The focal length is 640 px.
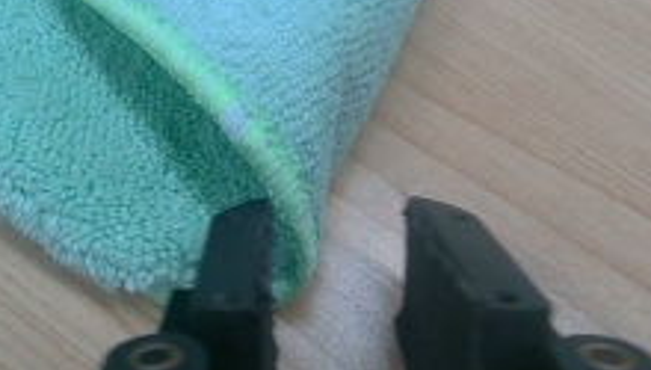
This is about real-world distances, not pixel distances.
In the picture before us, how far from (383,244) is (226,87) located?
0.144 ft

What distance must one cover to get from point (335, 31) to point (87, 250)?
2.28 inches

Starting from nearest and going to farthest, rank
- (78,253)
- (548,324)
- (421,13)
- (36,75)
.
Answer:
(548,324), (78,253), (36,75), (421,13)

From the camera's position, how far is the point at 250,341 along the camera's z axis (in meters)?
0.072

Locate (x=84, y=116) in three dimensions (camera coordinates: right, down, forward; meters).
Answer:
(-0.046, -0.013, 0.119)

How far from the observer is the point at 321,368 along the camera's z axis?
11.2 centimetres

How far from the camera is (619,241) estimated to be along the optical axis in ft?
0.407

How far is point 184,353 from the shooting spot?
0.225 ft

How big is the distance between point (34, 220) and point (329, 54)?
2.32 inches

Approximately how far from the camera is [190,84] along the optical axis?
0.101m

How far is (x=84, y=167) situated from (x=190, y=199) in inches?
0.83

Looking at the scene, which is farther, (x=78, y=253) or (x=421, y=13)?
(x=421, y=13)

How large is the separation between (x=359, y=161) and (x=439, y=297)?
0.054 metres

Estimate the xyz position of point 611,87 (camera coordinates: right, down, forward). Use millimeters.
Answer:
(60, -20, 141)

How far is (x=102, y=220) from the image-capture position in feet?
0.344

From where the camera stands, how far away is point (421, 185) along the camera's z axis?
13.0cm

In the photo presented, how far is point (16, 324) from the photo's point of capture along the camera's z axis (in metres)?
0.116

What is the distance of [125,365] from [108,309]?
1.75 inches

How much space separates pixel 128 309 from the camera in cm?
10.3

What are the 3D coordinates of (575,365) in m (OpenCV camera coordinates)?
(0.025, 0.019, 0.067)

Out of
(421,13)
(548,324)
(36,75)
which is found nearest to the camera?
(548,324)

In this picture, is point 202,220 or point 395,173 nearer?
point 202,220

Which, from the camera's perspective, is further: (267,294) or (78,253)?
(78,253)
